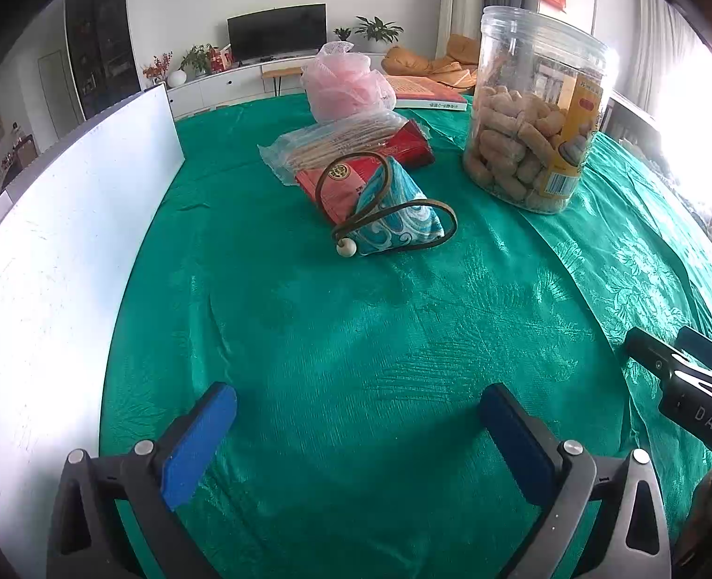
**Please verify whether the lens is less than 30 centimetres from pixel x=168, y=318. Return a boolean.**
true

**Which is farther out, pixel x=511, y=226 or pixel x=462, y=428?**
pixel x=511, y=226

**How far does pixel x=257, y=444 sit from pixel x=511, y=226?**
19 centimetres

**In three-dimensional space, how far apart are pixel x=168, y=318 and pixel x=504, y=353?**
16 centimetres

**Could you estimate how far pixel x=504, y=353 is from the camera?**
12 centimetres

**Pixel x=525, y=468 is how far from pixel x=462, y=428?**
4 centimetres

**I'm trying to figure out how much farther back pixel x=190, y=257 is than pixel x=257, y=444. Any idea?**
6 centimetres

